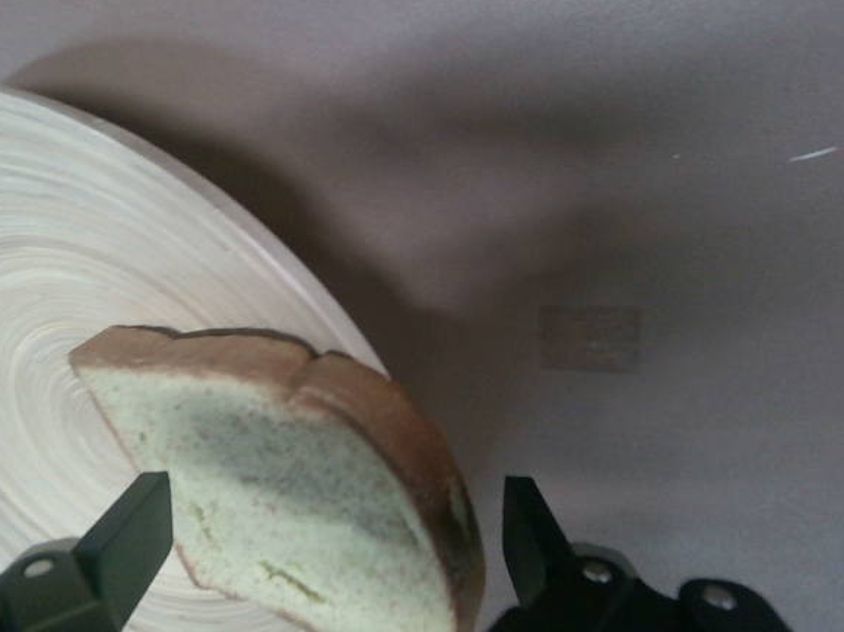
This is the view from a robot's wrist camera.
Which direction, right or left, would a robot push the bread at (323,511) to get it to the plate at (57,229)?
left
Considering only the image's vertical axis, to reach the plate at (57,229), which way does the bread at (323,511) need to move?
up
